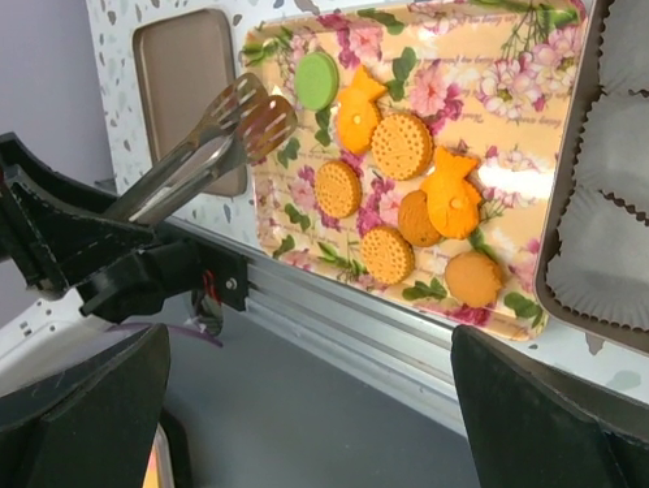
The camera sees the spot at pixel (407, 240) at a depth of 39 centimeters.
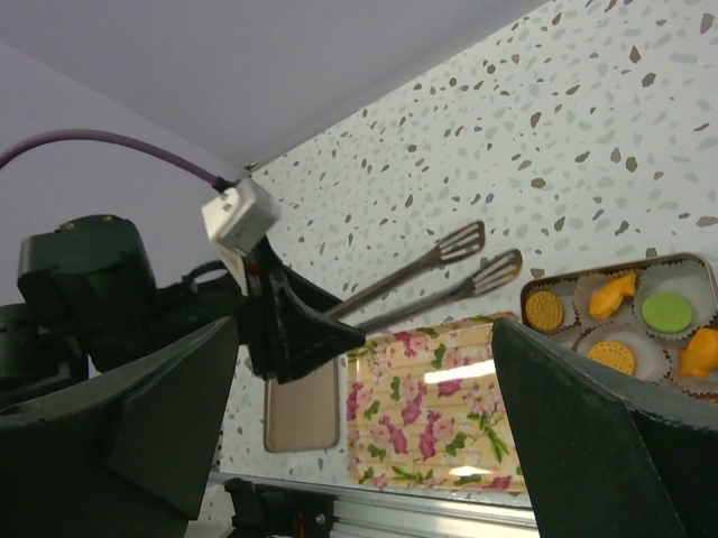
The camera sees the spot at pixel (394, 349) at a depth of 68 centimeters.
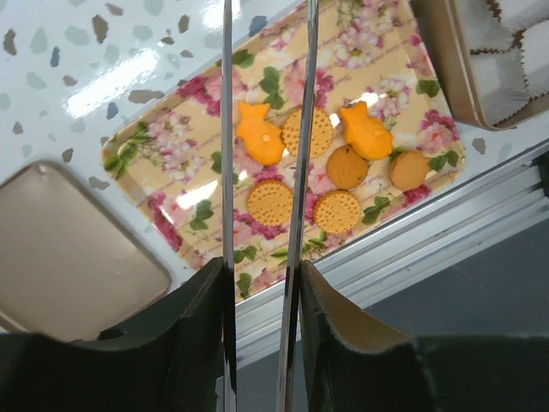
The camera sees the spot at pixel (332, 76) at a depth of 30 centimeters.
